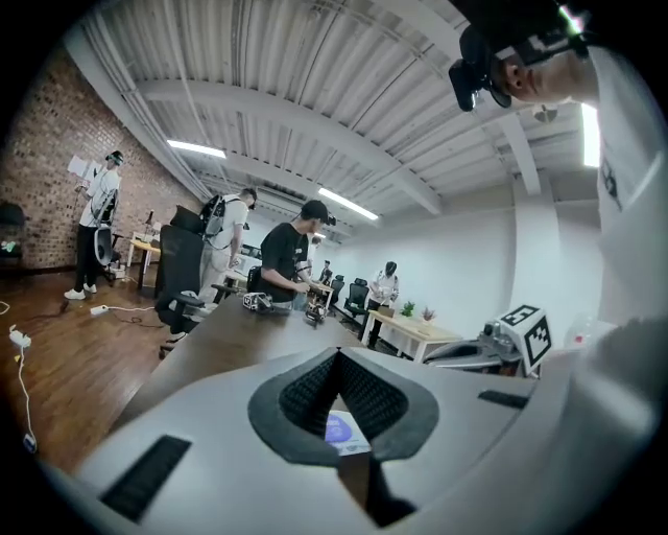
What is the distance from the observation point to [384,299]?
96.61 inches

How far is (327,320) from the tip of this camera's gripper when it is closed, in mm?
1091

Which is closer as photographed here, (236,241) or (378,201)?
(236,241)

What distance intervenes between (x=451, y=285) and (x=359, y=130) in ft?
8.525

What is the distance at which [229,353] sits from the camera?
1.352 ft

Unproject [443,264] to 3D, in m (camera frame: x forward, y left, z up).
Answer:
(2.285, -1.783, 0.060)

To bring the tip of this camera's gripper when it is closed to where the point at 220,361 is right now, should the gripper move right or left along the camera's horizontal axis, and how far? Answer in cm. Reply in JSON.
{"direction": "left", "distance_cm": 34.1}

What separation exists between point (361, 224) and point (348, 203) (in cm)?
235.3

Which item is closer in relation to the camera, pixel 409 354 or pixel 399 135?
pixel 399 135

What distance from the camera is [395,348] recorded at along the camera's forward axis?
2682 millimetres

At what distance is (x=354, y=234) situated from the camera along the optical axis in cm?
516.6

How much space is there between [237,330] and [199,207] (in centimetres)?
577.4

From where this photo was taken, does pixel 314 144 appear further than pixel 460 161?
Yes

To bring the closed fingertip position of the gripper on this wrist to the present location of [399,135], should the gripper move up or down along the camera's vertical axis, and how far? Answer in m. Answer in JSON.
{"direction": "up", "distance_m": 1.748}

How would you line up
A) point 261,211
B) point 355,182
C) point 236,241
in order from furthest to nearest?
point 261,211 → point 355,182 → point 236,241

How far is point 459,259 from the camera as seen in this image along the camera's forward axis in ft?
6.688

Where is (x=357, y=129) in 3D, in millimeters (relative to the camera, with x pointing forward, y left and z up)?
(1671, -304, 1855)

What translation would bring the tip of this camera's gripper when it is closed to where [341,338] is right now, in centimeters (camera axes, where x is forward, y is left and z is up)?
(75.5, -3.4, -35.0)

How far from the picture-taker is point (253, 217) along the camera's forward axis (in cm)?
517.1

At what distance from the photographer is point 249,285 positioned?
1.127 metres

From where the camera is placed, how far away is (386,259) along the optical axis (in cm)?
355.1

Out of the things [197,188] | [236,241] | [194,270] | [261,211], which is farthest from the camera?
[261,211]

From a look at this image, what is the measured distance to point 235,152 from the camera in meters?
2.538

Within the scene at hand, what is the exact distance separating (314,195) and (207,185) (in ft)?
11.744

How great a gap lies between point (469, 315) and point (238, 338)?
2577 millimetres

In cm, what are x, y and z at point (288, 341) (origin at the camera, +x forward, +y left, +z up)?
(64.2, 20.3, -32.1)

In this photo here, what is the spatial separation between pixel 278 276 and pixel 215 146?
366.3cm
